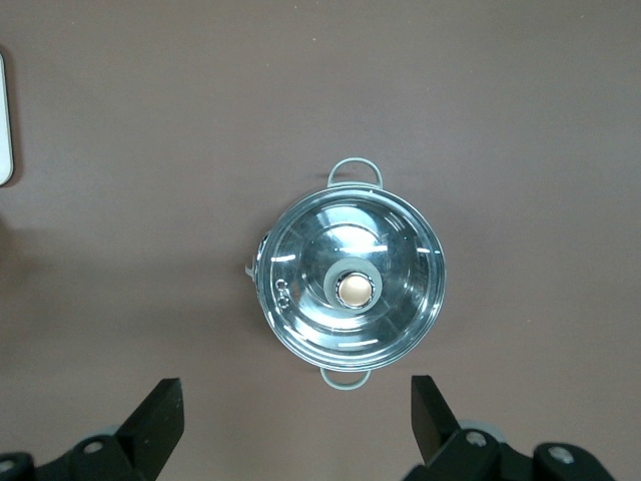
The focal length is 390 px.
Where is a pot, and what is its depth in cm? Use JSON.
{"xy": [351, 283], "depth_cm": 44.8}
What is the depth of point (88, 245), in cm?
61.2
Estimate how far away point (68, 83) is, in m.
0.587
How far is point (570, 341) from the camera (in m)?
0.639
